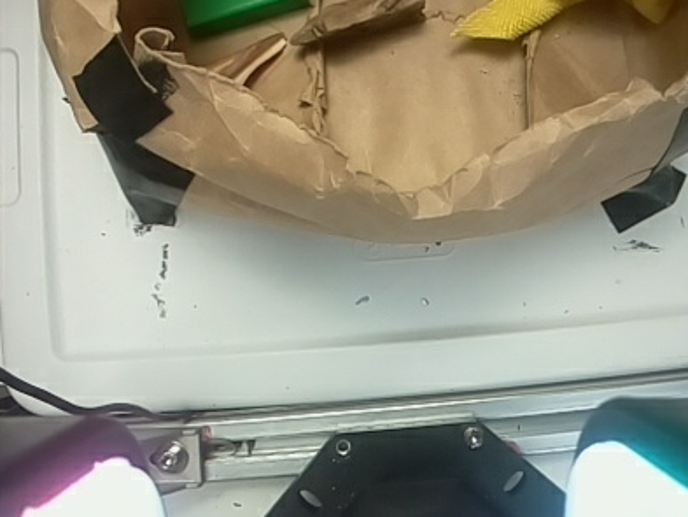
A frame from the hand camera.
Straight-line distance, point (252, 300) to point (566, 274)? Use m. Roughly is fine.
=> ~0.15 m
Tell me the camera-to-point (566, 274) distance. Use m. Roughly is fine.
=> ~0.28 m
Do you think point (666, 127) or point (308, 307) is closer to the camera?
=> point (666, 127)
